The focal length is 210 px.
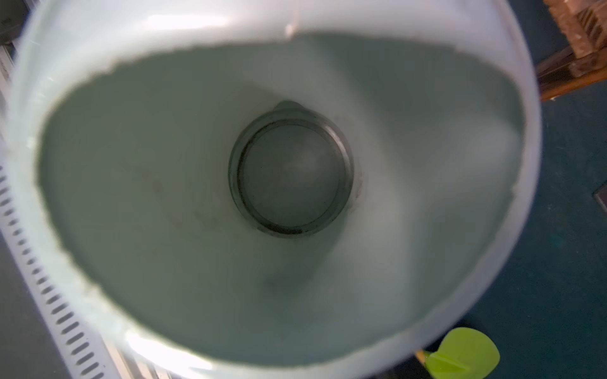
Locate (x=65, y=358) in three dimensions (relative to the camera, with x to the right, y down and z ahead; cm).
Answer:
(-24.2, 17.1, 21.7)

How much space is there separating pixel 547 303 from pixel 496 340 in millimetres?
76

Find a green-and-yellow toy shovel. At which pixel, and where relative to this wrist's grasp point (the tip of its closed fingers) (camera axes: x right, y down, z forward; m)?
(462, 353), offset (0.173, 0.130, 0.143)

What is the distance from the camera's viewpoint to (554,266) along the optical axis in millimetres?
260

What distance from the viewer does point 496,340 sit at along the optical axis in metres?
0.251

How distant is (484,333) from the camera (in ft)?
0.824

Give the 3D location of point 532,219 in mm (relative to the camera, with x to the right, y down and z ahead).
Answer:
(283, 47, 262)

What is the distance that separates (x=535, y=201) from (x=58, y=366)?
0.562 m

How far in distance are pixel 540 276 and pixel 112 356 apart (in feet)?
1.608

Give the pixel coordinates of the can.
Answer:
(197, 197)

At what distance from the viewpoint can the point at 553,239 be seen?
26.2 centimetres

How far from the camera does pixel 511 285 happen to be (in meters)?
0.256

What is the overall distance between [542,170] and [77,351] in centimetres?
56.3

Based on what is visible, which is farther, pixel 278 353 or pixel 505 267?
pixel 505 267

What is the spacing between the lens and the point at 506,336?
25.2 cm

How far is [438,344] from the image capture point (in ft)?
0.790

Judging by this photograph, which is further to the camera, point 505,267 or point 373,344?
point 505,267

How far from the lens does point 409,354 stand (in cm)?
5.1
